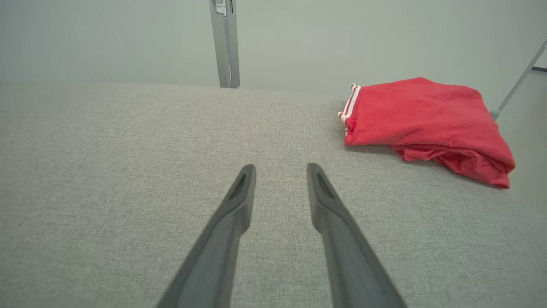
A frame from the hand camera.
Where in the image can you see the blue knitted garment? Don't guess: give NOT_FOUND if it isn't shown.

NOT_FOUND

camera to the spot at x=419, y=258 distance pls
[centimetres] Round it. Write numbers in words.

Nineteen centimetres.

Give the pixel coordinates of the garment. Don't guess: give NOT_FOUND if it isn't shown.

x=423, y=124

